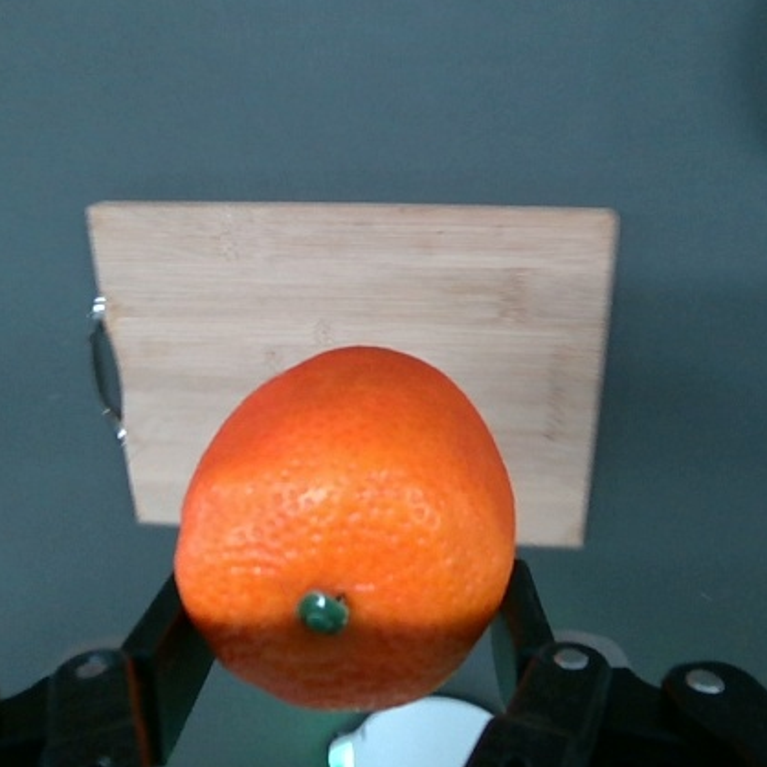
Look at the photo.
Ranking the pale wooden board and the orange by depth, the farther comes out as the pale wooden board.
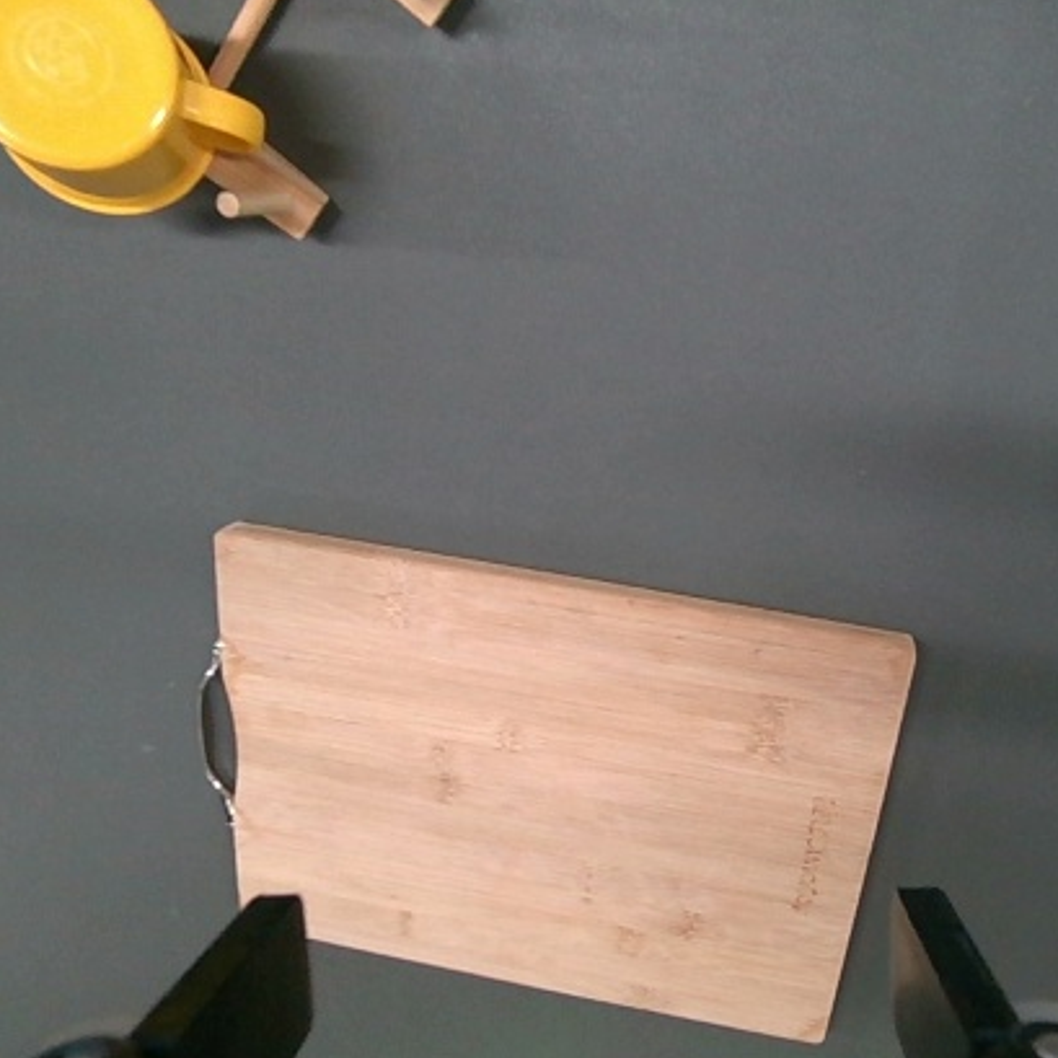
Ranking the yellow cup and the cutting board by depth, the farther comes out as the cutting board.
